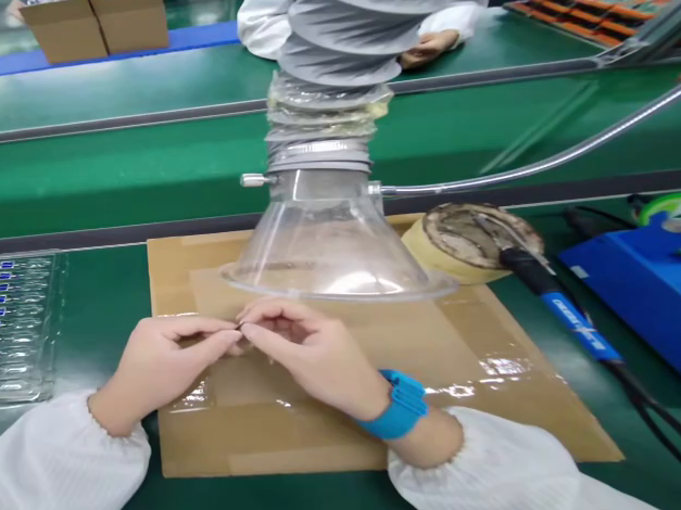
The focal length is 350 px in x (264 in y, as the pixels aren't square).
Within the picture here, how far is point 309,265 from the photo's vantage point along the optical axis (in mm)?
299

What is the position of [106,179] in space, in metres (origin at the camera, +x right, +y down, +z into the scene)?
(-0.354, -0.158, 0.467)

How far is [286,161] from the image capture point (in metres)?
0.288

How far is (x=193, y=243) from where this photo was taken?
16.66 inches

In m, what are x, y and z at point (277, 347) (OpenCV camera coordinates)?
(-0.049, 0.099, 0.305)

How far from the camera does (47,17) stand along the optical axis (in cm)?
131.5

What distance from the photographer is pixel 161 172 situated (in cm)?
48.9

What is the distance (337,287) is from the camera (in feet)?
0.981

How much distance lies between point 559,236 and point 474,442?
1.119ft

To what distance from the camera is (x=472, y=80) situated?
746 mm

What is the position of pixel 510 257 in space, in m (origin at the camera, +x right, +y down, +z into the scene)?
(0.139, -0.003, 0.438)

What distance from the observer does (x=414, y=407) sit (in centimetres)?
33.2

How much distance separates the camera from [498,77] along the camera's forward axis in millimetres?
776

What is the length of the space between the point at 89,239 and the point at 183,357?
0.245 m
